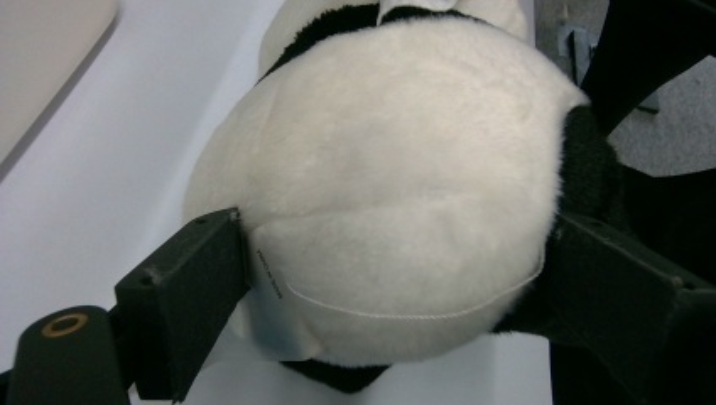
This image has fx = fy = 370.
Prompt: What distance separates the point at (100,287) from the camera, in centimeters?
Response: 18.8

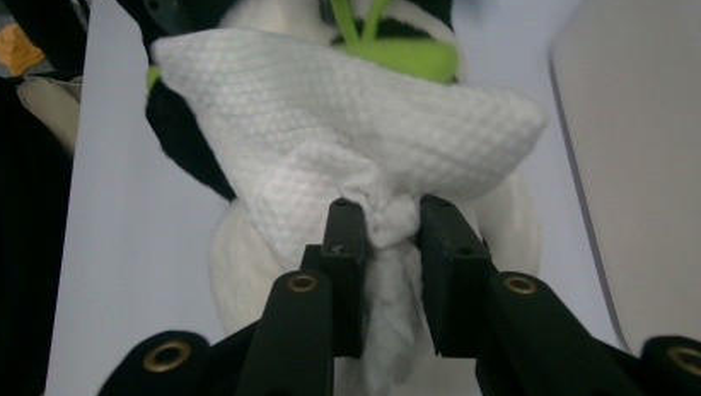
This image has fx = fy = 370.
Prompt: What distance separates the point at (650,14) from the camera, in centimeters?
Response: 17.9

